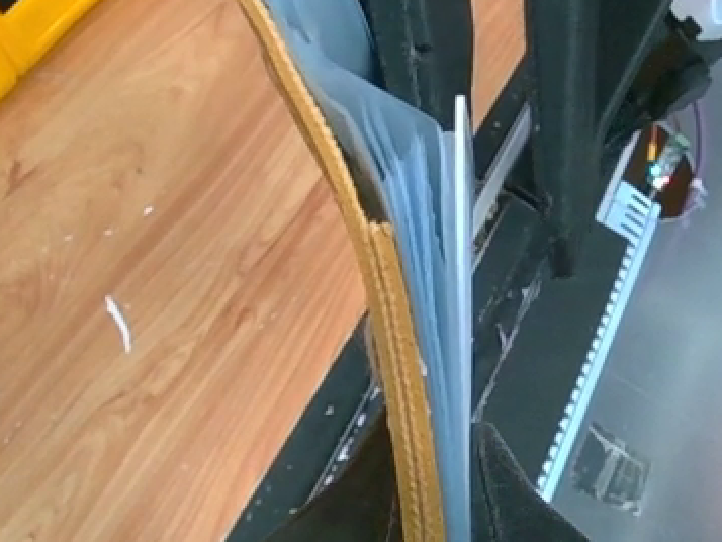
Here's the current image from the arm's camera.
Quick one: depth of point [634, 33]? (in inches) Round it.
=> 6 inches.
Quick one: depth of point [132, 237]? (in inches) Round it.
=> 20 inches.
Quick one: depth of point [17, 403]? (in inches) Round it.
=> 18 inches.
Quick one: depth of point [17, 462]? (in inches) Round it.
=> 17 inches.
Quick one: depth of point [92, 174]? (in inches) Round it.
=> 20 inches.
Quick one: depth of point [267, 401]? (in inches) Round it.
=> 20 inches.
